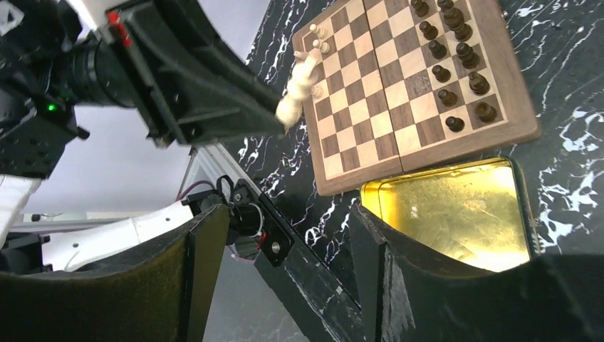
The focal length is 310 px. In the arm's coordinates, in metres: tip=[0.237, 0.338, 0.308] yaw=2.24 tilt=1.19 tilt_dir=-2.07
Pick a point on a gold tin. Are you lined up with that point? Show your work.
Gold tin: pixel (456, 206)
Going straight down, the gripper lands at: (466, 214)
Gap right in the image ≈ -0.010 m
Gap up in the image ≈ 0.010 m
Image right, in the arm's axes = (cos(yaw), sin(yaw)) = (cos(2.24), sin(2.24)) = (-0.620, 0.784)
Image up, in the arm's axes = (-sin(yaw), cos(yaw)) = (-0.784, -0.620)
Move = gap right · image right + gap up · image up = -0.010 · (-0.620, 0.784) + 0.010 · (-0.784, -0.620) = (-0.002, -0.014) m
Target = tip + move = (0.237, 0.338) + (-0.002, -0.014) = (0.235, 0.324) m
Distance to move = √((-0.002)² + (-0.014)²) = 0.014 m
Lined up (within 0.02 m)? 0.014 < 0.02, so yes
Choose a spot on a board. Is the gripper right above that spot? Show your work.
Board: pixel (380, 135)
Going straight down, the gripper lands at: (466, 214)
Gap right in the image ≈ -0.090 m
Gap up in the image ≈ 0.106 m
Image right, in the arm's axes = (cos(yaw), sin(yaw)) = (cos(2.24), sin(2.24)) = (-0.620, 0.784)
Image up, in the arm's axes = (-sin(yaw), cos(yaw)) = (-0.784, -0.620)
Move = gap right · image right + gap up · image up = -0.090 · (-0.620, 0.784) + 0.106 · (-0.784, -0.620) = (-0.027, -0.136) m
Target = tip + move = (0.237, 0.338) + (-0.027, -0.136) = (0.210, 0.202) m
Distance to move = √((-0.027)² + (-0.136)²) = 0.139 m
Lined up (within 0.02 m)? 0.139 ≥ 0.02, so no
